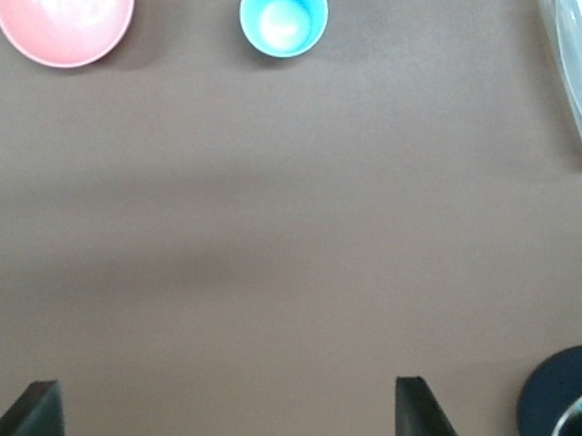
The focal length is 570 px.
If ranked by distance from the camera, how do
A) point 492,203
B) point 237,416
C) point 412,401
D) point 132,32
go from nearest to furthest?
point 412,401 → point 132,32 → point 492,203 → point 237,416

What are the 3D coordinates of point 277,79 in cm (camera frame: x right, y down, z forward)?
(-1.4, -14.3, 57.2)

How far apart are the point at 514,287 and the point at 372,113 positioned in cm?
24.3

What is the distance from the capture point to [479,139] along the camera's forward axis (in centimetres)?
58.5

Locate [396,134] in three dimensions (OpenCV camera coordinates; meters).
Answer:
(0.108, -0.087, 0.584)

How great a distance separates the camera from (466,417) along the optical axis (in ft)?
2.132

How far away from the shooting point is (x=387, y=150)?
1.928 feet

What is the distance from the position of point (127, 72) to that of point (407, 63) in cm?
28.8

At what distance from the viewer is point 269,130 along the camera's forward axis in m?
0.583

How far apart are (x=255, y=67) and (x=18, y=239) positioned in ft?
1.050

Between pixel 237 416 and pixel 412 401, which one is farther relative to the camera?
pixel 237 416

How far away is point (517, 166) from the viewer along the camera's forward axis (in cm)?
59.1

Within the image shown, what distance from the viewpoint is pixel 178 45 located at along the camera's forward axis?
564 millimetres

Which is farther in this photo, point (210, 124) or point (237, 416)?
point (237, 416)

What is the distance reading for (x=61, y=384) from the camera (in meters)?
0.640

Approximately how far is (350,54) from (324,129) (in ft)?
0.262

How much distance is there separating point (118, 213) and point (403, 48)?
1.128ft

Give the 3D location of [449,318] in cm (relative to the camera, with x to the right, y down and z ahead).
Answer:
(17.1, 10.8, 62.6)

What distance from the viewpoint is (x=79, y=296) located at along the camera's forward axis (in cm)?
62.1

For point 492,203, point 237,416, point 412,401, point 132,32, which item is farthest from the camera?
point 237,416

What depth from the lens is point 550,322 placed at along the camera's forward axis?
2.056ft

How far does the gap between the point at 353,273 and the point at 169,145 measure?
0.239 metres
